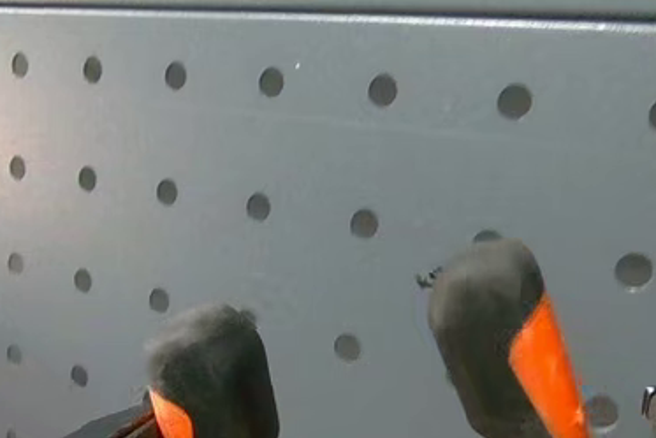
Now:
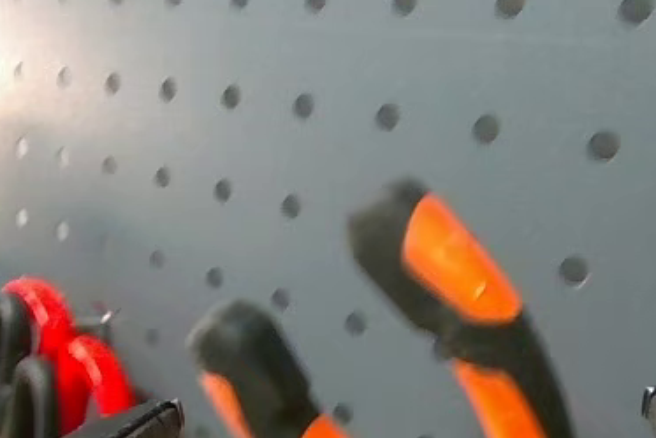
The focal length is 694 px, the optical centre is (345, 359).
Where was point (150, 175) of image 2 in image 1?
[0, 261]
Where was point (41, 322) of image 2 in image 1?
out of view
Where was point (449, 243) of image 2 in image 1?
moved
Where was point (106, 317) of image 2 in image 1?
out of view
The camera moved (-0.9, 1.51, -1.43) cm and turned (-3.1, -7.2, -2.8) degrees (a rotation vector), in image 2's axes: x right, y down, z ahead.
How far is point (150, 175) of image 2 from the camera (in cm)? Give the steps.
In image 1: (0, 261)
Lens distortion: small
With the camera's turn undone = (0, 261) rotated by (3.1, 7.2, 2.8) degrees = (106, 214)
Parallax in x = 106 - 150 = -44 px
Pixels from centre = 106 - 345 = -239 px
Depth = (focal length * move right - pixels from centre * move ahead) / parallax = (694 * (-0.9) - (-239) * (-1.43)) / (-44) = (-624.6 - 341.77) / (-44) = -966.37 / (-44) = 22.0 cm
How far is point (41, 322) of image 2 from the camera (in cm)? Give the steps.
In image 1: out of view, so can't triangulate
Depth by eye ≈ 22.9 cm
